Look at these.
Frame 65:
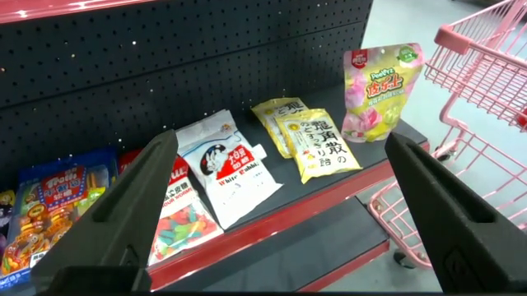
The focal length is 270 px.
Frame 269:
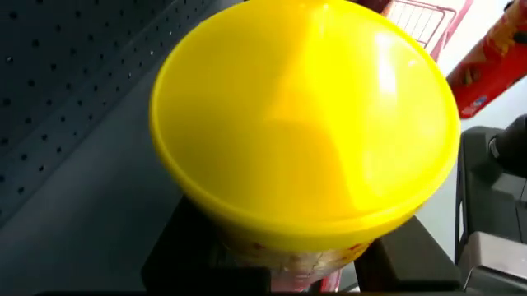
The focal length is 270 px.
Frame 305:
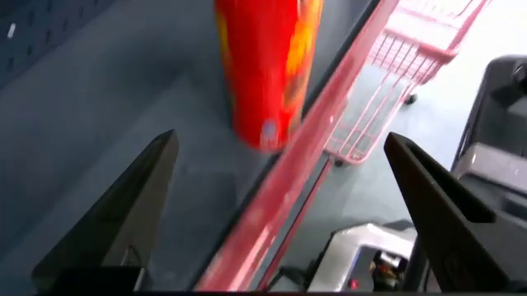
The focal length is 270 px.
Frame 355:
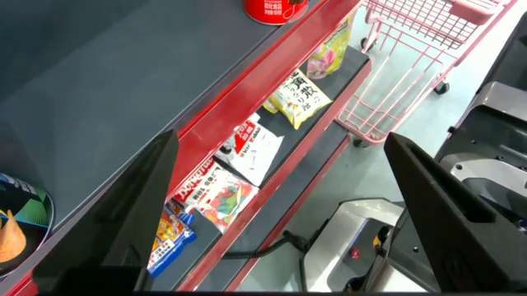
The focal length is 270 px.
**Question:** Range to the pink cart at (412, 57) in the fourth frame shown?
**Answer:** 1.381 metres.

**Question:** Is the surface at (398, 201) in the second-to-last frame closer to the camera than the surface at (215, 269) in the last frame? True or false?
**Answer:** False.

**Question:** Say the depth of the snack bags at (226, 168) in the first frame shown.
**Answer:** 0.516 metres.

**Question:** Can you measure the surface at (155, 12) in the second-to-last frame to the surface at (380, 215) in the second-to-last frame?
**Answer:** 1.164 metres.

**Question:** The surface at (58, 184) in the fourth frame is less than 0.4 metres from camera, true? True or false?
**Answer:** True.

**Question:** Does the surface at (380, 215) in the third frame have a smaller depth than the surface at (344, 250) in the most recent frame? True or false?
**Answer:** False.

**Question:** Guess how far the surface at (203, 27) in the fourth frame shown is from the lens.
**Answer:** 0.264 metres.

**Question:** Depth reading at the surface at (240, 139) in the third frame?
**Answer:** 0.253 metres.

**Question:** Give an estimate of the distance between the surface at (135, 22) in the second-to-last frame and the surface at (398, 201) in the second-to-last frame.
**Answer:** 1.226 metres.

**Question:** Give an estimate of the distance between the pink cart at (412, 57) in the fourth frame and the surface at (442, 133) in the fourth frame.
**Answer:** 0.433 metres.

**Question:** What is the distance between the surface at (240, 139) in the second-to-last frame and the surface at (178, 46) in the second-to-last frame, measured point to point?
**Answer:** 0.147 metres.

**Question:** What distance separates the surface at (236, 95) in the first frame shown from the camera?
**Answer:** 0.650 metres.

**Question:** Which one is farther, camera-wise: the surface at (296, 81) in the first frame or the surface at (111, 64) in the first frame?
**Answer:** The surface at (296, 81) in the first frame.

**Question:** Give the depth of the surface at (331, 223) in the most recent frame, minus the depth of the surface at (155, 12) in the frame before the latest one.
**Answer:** 0.543 metres.

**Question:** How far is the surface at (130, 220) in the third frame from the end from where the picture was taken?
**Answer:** 0.259 metres.

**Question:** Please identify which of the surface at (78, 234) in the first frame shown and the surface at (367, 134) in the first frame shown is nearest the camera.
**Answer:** The surface at (78, 234) in the first frame shown.

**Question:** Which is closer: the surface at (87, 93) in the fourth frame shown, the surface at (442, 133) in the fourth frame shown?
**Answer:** The surface at (87, 93) in the fourth frame shown.

